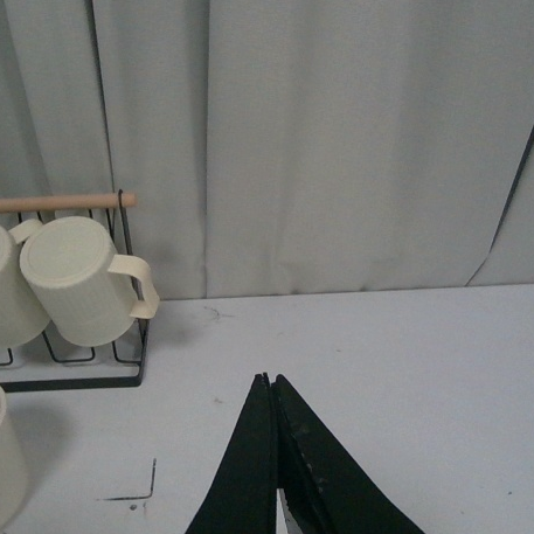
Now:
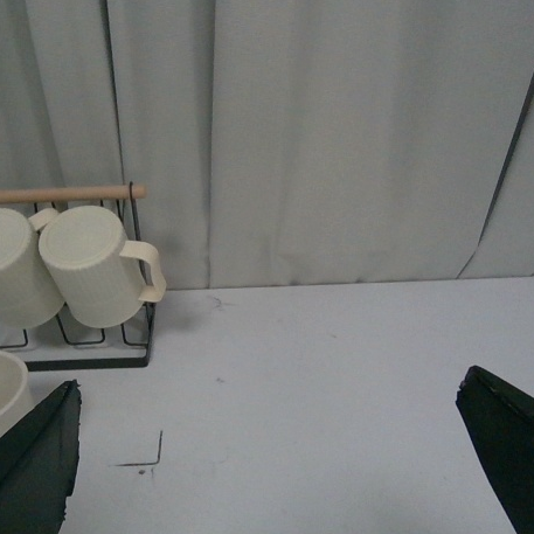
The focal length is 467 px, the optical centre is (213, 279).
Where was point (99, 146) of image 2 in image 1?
[87, 151]
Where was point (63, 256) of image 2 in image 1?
[46, 273]
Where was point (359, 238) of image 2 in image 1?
[364, 245]
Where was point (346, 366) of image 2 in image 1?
[352, 384]
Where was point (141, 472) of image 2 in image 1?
[133, 507]
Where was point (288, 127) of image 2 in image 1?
[288, 129]
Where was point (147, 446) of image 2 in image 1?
[139, 477]
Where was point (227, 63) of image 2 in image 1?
[223, 61]
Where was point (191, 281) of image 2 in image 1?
[186, 290]
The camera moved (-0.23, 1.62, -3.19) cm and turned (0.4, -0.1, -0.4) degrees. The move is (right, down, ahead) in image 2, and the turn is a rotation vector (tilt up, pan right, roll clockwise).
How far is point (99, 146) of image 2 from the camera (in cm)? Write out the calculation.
In image 1: (87, 151)
Lens distortion: small
With the camera's turn undone = (87, 151) rotated by (-0.4, 0.1, 0.4) degrees = (89, 154)
Disparity in x = 89 - 99 = -10 px
Pixels from centre = 89 - 213 = -124 px
Depth = (focal length * move right - pixels from centre * move ahead) / disparity = (467 * (-0.23) - (-124) * (-3.19)) / (-10) = (-107.41 - 395.56) / (-10) = -502.97 / (-10) = 50.3 cm
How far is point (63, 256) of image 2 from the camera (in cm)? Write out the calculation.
In image 1: (46, 273)
Lens distortion: small
With the camera's turn undone = (46, 273) rotated by (-0.4, 0.1, 0.4) degrees = (47, 275)
Disparity in y = 275 - 256 = 19 px
Pixels from centre = 275 - 279 = -4 px
Depth = (focal length * move down - pixels from centre * move ahead) / disparity = (467 * 1.62 - (-4) * (-3.19)) / 19 = (756.54 - 12.76) / 19 = 743.78 / 19 = 39.1 cm
